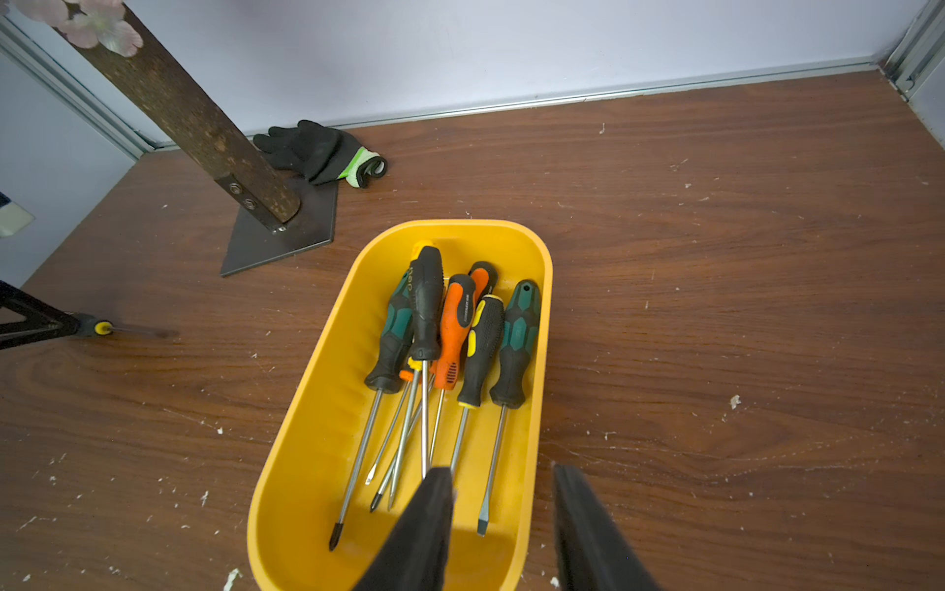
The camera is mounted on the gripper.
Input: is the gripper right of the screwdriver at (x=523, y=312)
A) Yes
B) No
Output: B
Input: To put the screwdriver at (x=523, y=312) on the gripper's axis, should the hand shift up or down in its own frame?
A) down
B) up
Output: A
